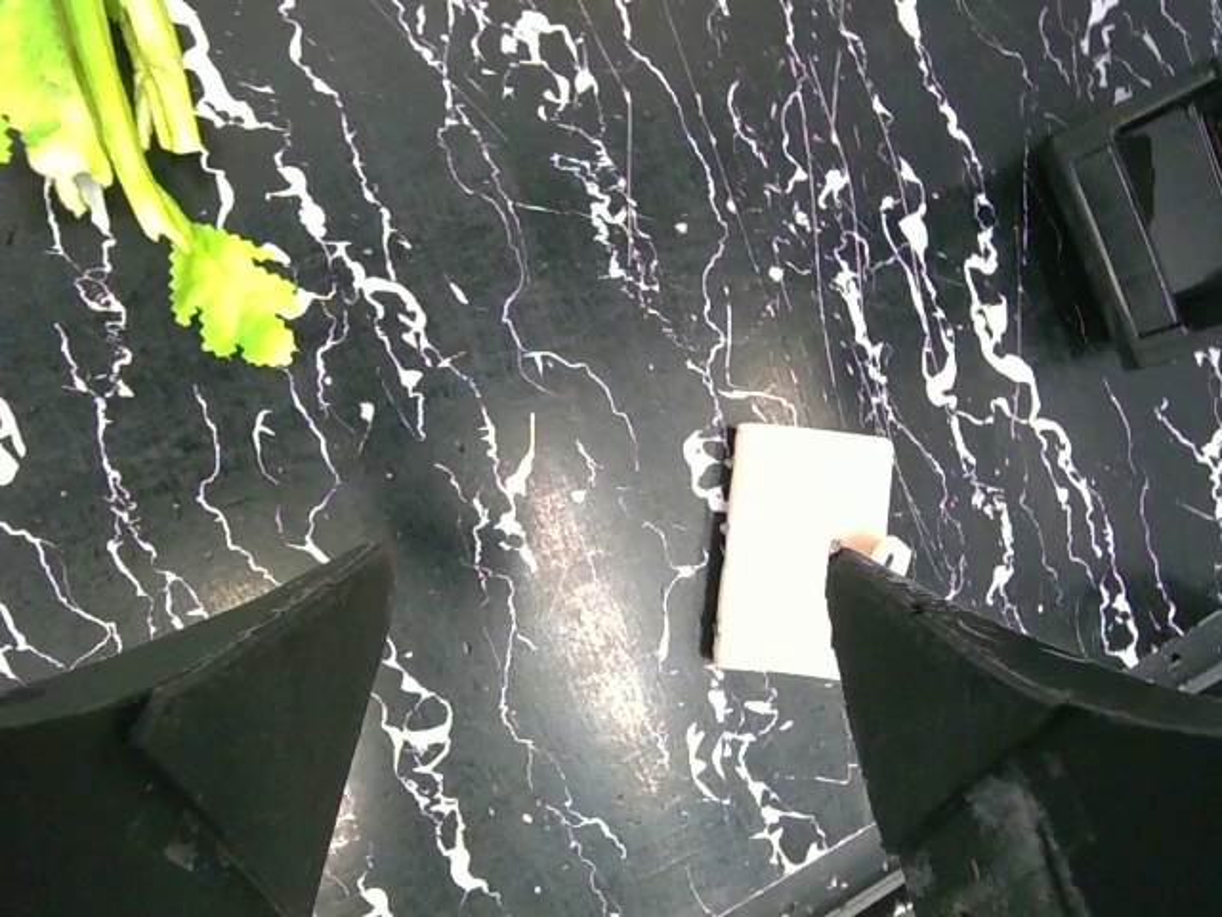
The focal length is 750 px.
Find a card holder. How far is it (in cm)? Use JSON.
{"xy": [802, 551], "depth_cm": 32.2}
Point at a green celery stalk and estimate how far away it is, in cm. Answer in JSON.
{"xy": [115, 115], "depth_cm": 24.1}
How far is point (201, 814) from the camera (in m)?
0.081
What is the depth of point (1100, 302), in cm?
36.0
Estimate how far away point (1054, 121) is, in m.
0.386
